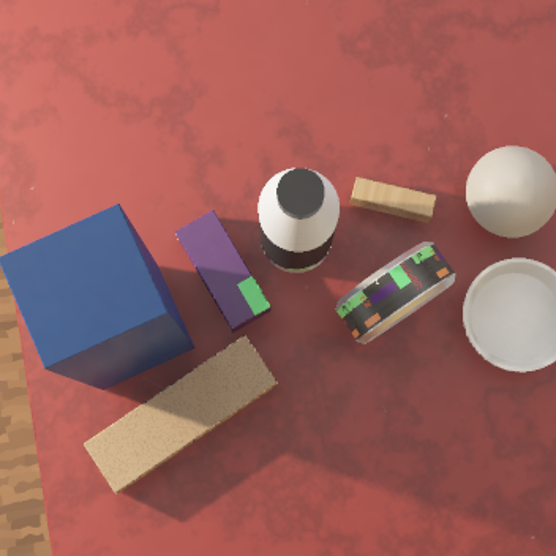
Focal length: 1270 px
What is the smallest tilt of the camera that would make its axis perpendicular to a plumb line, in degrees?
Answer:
around 82 deg
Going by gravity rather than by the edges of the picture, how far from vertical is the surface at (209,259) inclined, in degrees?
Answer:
around 90 deg
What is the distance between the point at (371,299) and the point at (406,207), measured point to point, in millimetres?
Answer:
around 96 mm
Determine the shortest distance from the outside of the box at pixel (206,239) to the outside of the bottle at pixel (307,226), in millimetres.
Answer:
around 18 mm
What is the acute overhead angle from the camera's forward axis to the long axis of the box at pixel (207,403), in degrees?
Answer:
around 55 deg
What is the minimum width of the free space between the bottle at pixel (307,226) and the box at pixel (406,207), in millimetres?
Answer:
around 21 mm
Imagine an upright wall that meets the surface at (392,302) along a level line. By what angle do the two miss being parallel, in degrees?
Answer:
around 74 deg
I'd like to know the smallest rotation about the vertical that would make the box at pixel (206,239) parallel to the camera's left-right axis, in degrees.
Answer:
around 60 deg
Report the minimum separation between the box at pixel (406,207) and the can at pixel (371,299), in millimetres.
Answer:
around 25 mm
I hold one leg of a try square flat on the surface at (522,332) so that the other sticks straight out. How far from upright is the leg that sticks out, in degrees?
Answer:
around 0 deg
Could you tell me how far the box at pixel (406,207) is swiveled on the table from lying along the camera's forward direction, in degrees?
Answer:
around 77 deg
